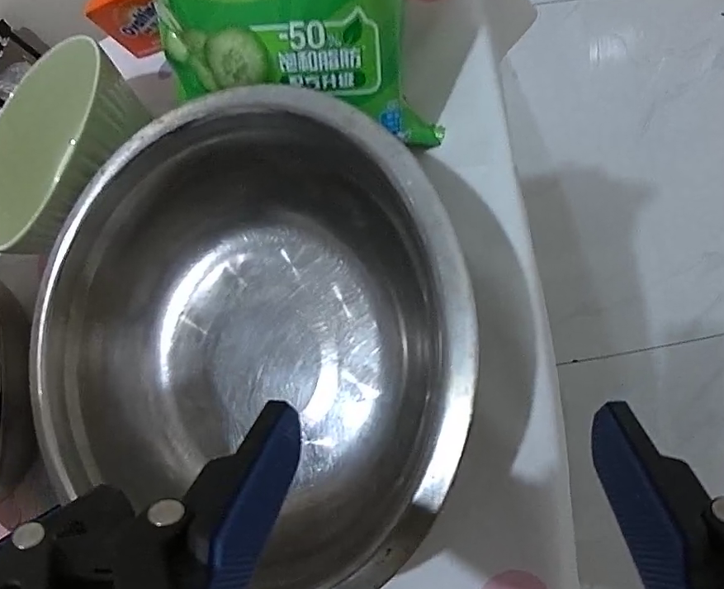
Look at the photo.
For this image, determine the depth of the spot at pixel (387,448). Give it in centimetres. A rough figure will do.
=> 17
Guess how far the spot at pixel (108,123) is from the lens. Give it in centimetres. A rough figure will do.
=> 20
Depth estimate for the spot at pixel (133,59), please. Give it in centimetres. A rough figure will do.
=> 28
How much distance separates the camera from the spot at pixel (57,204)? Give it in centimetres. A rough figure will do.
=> 19
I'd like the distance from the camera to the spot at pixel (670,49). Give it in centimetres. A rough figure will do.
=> 81
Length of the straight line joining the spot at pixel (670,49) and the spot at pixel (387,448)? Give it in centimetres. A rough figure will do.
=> 105
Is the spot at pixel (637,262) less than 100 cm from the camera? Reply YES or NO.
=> YES
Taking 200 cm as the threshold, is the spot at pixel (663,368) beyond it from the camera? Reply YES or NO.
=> NO
